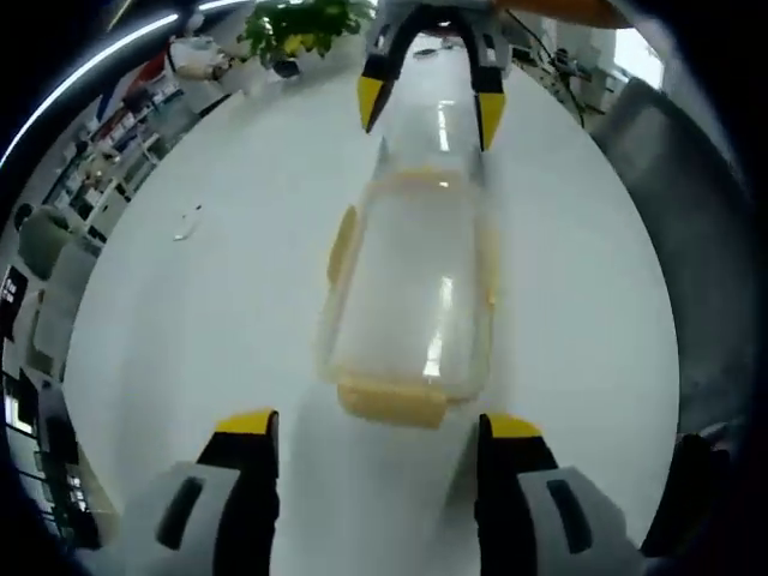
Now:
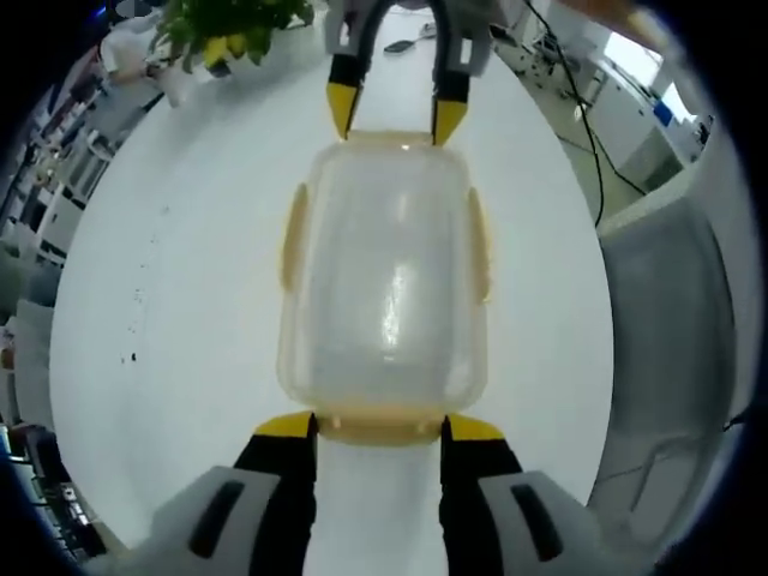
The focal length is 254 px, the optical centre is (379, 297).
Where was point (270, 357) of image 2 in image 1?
[342, 162]
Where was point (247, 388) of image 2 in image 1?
[317, 182]
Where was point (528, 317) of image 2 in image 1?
[537, 148]
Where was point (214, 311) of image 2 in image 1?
[297, 155]
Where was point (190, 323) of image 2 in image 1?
[272, 166]
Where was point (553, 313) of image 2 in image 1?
[557, 151]
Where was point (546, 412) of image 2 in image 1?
[579, 201]
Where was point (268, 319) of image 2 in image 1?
[343, 148]
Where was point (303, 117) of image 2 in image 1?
hidden
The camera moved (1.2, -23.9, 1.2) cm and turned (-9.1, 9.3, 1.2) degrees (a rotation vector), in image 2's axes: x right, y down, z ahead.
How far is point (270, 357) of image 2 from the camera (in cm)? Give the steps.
Match in image 1: (342, 162)
Lens distortion: too large to triangulate
Depth ~ 20.4 cm
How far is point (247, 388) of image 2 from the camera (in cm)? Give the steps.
Match in image 1: (317, 182)
Lens distortion: too large to triangulate
Depth ~ 19.6 cm
